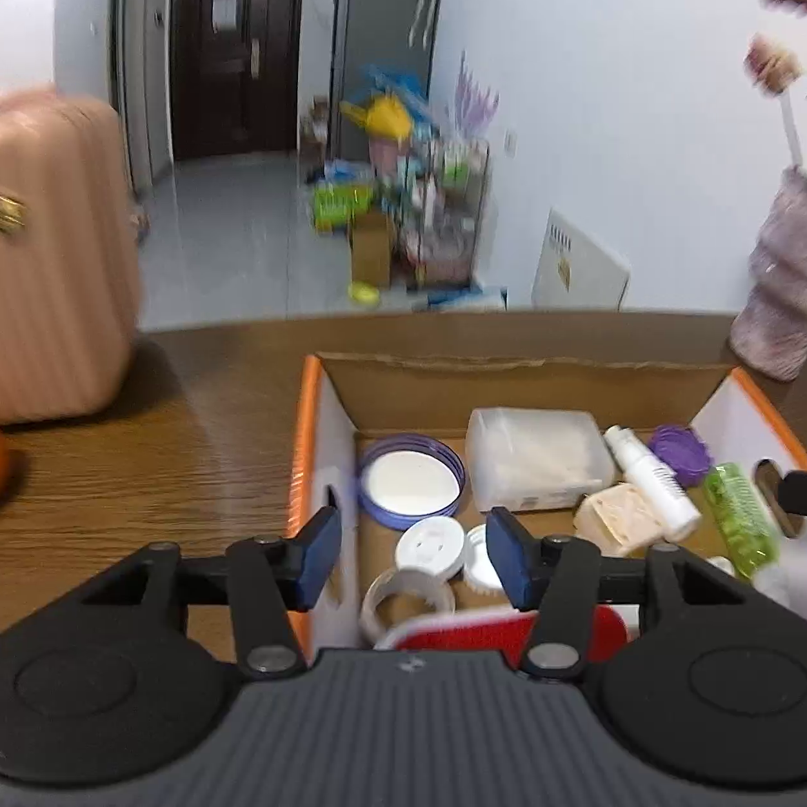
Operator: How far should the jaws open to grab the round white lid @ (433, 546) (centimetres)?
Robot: Just about 3.6 centimetres.
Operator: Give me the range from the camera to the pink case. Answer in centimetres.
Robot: Estimated at 23.3 centimetres.
